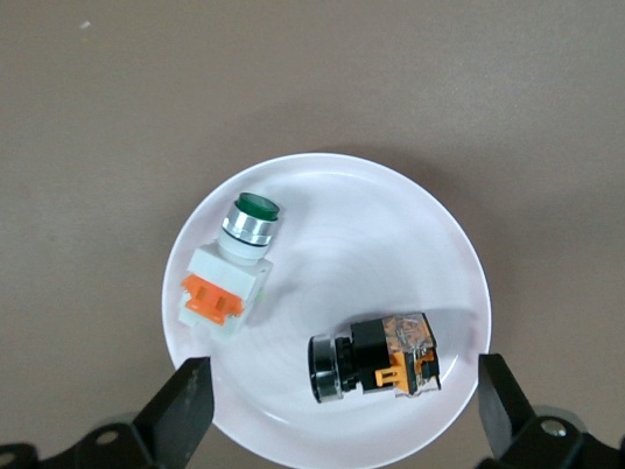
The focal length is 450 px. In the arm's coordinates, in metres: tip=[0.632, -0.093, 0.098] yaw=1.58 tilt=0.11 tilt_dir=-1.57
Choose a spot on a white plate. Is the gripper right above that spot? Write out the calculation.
White plate: at (365, 246)
Going straight down, the gripper lands at: (372, 282)
Gap right in the image ≈ -0.004 m
Gap up in the image ≈ 0.021 m
Image right, in the arm's axes = (cos(yaw), sin(yaw)) = (cos(1.58), sin(1.58)) = (-0.009, 1.000)
Image up, in the arm's axes = (-sin(yaw), cos(yaw)) = (-1.000, -0.009)
Move = gap right * image right + gap up * image up = -0.004 * (-0.009, 1.000) + 0.021 * (-1.000, -0.009) = (-0.021, -0.004) m
New position = tip + move = (0.632, -0.093) + (-0.021, -0.004) = (0.611, -0.097) m
Distance to move = sqrt((-0.021)^2 + (-0.004)^2) = 0.021 m
Lined up (within 0.02 m)? 0.021 >= 0.02, so no
